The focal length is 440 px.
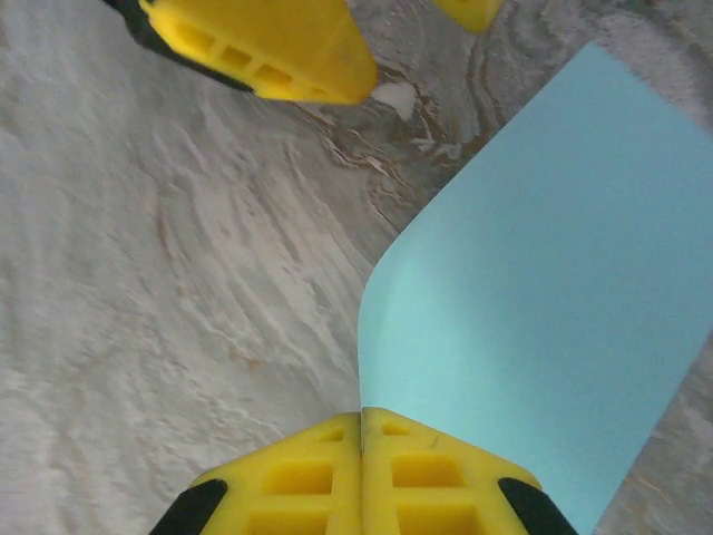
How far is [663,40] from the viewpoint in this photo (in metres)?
0.205

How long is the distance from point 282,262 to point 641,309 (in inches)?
5.05

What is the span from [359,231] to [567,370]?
87 mm

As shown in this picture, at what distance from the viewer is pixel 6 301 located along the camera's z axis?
154 mm

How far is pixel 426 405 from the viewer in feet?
0.458

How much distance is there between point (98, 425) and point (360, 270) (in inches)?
3.92

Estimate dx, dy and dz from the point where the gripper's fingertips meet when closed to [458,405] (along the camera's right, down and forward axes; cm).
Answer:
(3.1, 0.9, 4.6)

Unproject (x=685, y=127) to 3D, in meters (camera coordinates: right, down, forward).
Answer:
(0.137, -0.059, 0.180)

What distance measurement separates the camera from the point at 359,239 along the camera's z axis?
0.164 metres

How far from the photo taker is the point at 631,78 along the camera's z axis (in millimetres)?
194

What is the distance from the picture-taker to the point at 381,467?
6.7 centimetres

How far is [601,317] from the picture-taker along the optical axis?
0.150 meters

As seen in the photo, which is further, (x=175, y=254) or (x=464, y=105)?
(x=464, y=105)

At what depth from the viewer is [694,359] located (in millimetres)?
146

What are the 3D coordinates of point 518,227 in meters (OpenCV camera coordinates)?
(0.060, -0.015, 0.163)

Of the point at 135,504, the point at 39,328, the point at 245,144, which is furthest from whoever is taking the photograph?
the point at 245,144

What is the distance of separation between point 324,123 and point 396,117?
0.101ft

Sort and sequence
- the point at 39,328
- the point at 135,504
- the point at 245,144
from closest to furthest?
the point at 135,504 → the point at 39,328 → the point at 245,144

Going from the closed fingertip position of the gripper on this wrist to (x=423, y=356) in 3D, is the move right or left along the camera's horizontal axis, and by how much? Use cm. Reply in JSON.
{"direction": "right", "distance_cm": 2.1}

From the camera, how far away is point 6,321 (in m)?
0.151

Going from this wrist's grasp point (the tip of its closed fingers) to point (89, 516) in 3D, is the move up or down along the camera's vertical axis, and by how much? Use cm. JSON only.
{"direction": "down", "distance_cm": 3.8}

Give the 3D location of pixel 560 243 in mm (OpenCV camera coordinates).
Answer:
(75, -9, 160)

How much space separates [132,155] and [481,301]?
151 mm

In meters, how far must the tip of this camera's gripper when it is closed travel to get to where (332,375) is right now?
0.052

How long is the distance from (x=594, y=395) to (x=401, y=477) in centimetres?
9.8

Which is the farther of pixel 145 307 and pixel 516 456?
pixel 145 307

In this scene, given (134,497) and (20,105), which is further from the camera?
(20,105)
